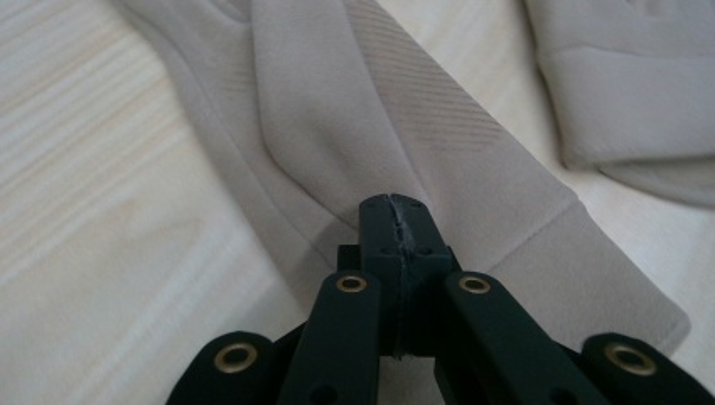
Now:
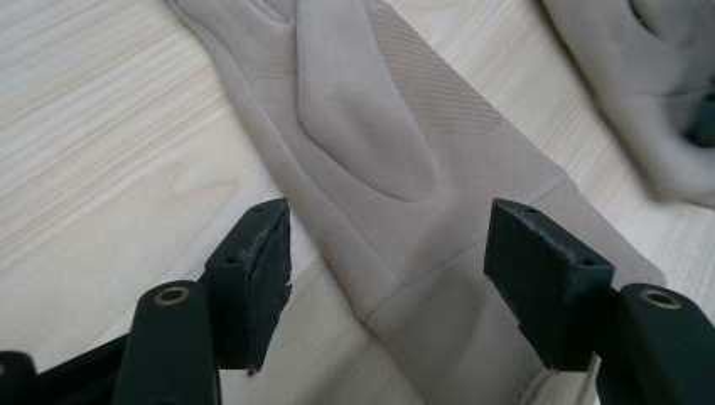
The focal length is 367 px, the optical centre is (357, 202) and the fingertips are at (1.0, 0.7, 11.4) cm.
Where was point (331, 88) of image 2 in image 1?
[296, 102]
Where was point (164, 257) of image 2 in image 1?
[117, 319]
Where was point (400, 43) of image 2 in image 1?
[382, 40]
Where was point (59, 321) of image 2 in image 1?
out of view
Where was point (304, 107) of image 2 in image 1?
[267, 126]
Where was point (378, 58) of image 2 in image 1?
[356, 59]
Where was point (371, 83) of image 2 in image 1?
[346, 93]
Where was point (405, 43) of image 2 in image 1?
[388, 40]
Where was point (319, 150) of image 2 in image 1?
[289, 181]
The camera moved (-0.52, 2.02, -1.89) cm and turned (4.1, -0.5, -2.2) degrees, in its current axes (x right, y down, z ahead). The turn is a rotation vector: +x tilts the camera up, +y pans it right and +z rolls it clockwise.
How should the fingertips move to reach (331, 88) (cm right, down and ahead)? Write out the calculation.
Same point in image 1: (296, 102)
Lens distortion: small
With the camera's turn undone = (296, 102) rotated by (-4.1, 0.5, 2.2) degrees = (304, 128)
Parallax in y = 128 − 88 = 40 px
Pixels from centre = 128 − 202 = -74 px
Depth = (focal length × move down − pixels from centre × move ahead) / parallax = (367 × 2.02 − (-74) × (-1.89)) / 40 = (741.34 − 139.86) / 40 = 601.48 / 40 = 15.0 cm
Right of the camera = (x − centre x) × depth / focal length = (331 − 357) × 15.0 / 367 = -1.1 cm
Down from the camera = (y − centre y) × depth / focal length = (88 − 202) × 15.0 / 367 = -4.7 cm
From the fingertips = (right, down, depth) − fingertips = (-1.1, -4.7, 15.0) − (1.0, 0.7, 11.4) = (-2.1, -5.4, 3.6) cm
Is that point where the fingertips would close? no
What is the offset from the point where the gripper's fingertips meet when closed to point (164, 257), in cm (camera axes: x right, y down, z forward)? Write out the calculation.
Same point in image 1: (117, 319)
Lens distortion: small
With the camera's turn undone = (117, 319) rotated by (-4.1, 0.5, 2.2) degrees = (111, 338)
Parallax in y = 338 − 257 = 81 px
Pixels from centre = 338 − 202 = 136 px
Depth = (focal length × move down − pixels from centre × move ahead) / parallax = (367 × 2.02 − 136 × (-1.89)) / 81 = (741.34 − (-257.04)) / 81 = 998.38 / 81 = 12.3 cm
Right of the camera = (x − centre x) × depth / focal length = (164 − 357) × 12.3 / 367 = -6.5 cm
Down from the camera = (y − centre y) × depth / focal length = (257 − 202) × 12.3 / 367 = 1.8 cm
From the fingertips = (right, down, depth) − fingertips = (-6.5, 1.8, 12.3) − (1.0, 0.7, 11.4) = (-7.5, 1.1, 0.9) cm
Is that point where the fingertips would close? no
